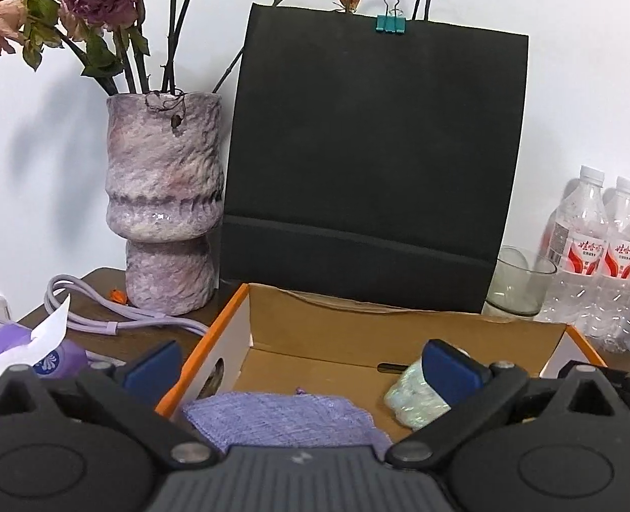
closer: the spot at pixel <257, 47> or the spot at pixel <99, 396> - the spot at pixel <99, 396>
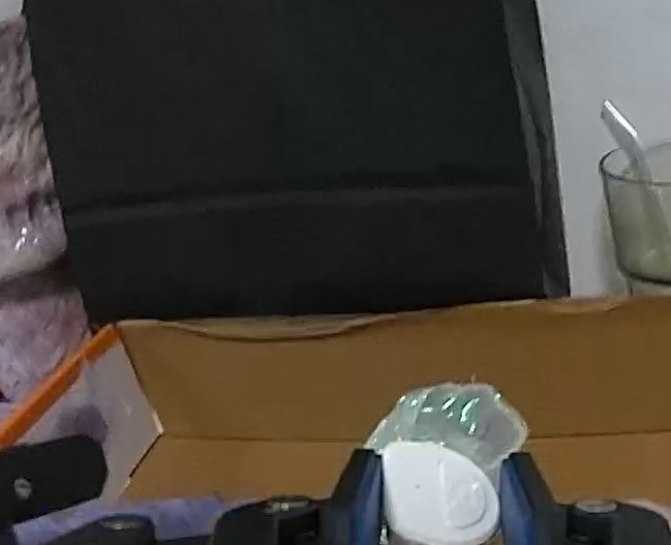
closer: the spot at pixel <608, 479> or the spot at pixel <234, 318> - the spot at pixel <608, 479>
